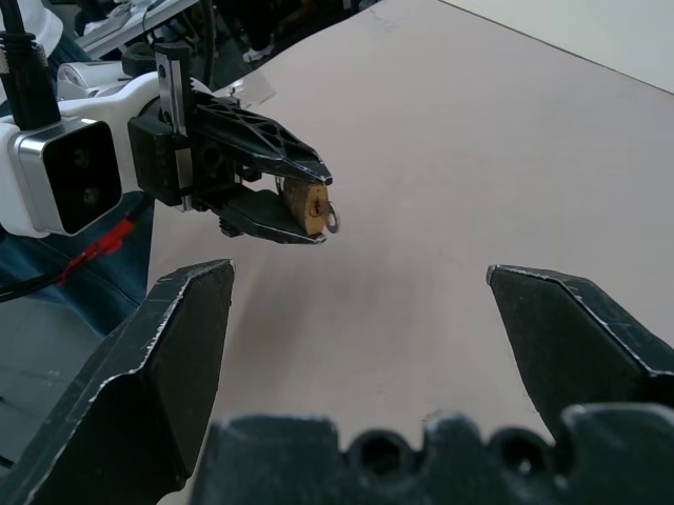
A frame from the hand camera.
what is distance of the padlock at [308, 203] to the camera 7.1 inches
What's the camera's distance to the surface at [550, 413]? 3.0 inches
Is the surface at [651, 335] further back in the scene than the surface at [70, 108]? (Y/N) N
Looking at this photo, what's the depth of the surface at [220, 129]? 7.4 inches
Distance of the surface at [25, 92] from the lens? 5.9 inches
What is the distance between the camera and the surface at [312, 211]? 7.2 inches
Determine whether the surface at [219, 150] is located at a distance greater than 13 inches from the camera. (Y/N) N
